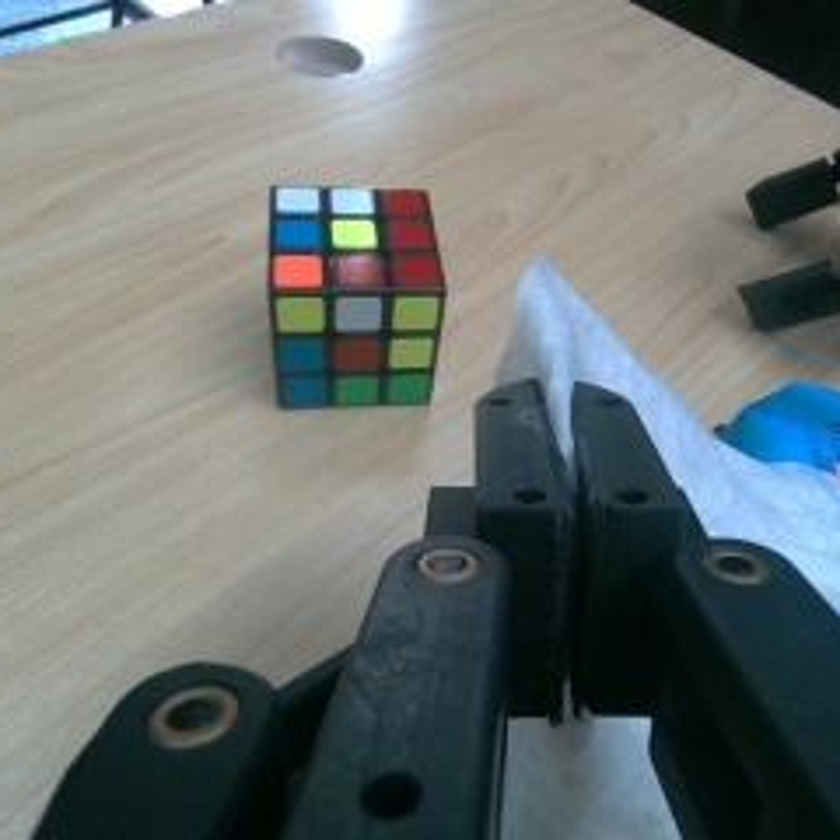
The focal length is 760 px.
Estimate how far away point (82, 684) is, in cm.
20.6
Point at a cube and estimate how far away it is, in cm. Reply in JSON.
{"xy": [355, 285], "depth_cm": 23.8}
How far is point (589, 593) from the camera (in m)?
0.079
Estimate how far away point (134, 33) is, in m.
0.427
